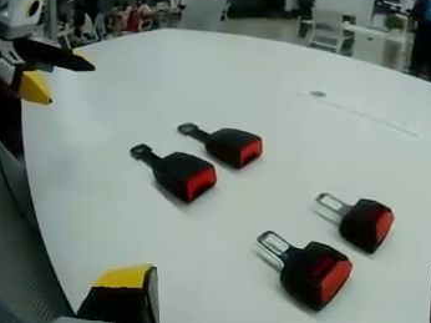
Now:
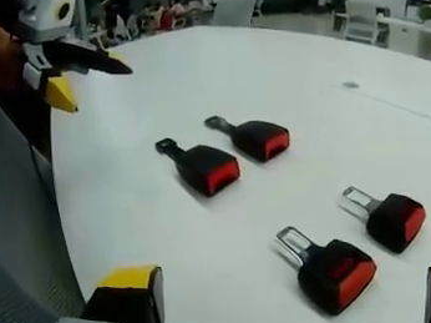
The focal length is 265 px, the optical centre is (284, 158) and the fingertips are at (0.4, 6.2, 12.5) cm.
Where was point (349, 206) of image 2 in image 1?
[322, 210]
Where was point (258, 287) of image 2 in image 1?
[243, 287]
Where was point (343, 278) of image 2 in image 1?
[323, 277]
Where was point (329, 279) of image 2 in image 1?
[312, 278]
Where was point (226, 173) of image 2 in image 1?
[203, 180]
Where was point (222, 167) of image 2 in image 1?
[199, 174]
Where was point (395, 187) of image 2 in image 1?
[364, 192]
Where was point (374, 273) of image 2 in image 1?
[350, 272]
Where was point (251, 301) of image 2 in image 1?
[237, 300]
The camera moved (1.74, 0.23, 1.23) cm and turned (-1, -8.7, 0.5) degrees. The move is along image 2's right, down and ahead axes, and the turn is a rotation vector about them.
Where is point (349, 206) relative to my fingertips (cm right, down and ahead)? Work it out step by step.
Same point in image 1: (322, 210)
Lens distortion: too large to triangulate
Depth by eye ≈ 26.6 cm
Right of the camera ≈ 6.7 cm
Down from the camera ≈ 5.0 cm
From the fingertips = (right, down, depth) − fingertips = (6.7, 5.0, 26.6) − (0.4, 6.2, 12.5) = (6.3, -1.2, 14.1) cm
Is that point where the fingertips would close? no
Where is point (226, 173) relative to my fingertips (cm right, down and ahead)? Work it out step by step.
Same point in image 1: (203, 180)
Lens distortion: too large to triangulate
Depth by eye ≈ 28.4 cm
Right of the camera ≈ -6.4 cm
Down from the camera ≈ 1.7 cm
From the fingertips = (right, down, depth) − fingertips = (-6.4, 1.7, 28.4) − (0.4, 6.2, 12.5) = (-6.8, -4.5, 15.9) cm
Is that point where the fingertips would close? no
